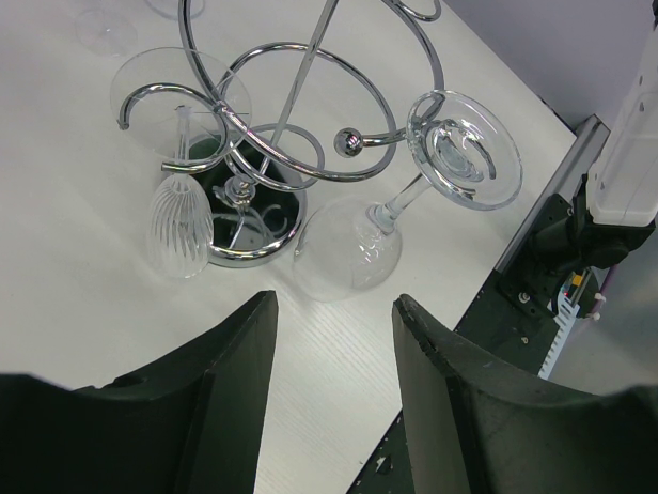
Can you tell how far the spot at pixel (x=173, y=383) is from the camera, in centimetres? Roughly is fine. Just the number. 7
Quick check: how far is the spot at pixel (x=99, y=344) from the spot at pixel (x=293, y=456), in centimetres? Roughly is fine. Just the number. 20
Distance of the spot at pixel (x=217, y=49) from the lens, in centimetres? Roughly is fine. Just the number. 49
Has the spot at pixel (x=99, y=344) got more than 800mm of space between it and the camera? no
